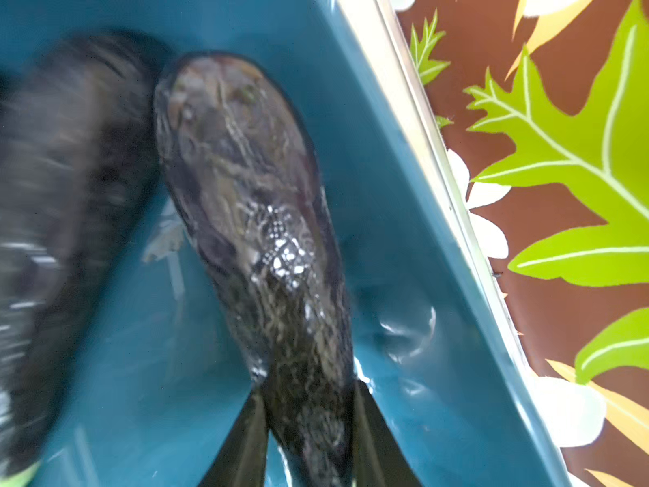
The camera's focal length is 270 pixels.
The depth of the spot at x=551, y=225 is 0.220 m.
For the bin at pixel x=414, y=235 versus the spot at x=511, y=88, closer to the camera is the bin at pixel x=414, y=235.
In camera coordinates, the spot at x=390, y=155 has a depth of 0.085 m.
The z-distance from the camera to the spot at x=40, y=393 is 0.077 m.
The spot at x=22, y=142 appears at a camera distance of 0.069 m.
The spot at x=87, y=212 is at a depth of 0.079 m.
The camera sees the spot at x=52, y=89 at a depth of 0.073 m.
